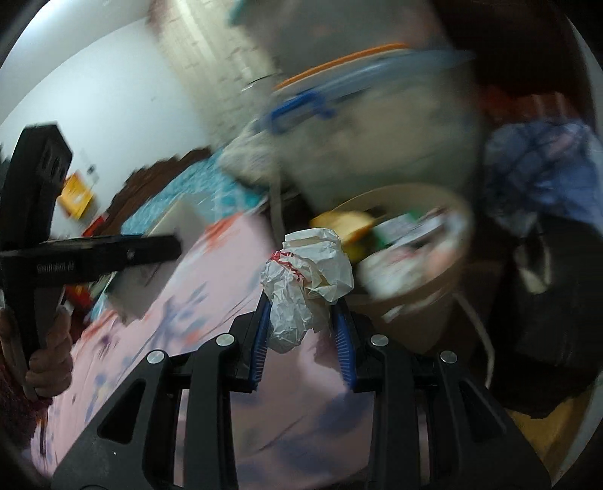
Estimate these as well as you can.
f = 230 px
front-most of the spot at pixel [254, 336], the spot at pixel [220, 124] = the spot at pixel [254, 336]
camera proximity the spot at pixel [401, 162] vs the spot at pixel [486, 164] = the spot at pixel [401, 162]
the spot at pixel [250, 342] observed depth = 7 cm
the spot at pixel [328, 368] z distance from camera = 14 cm
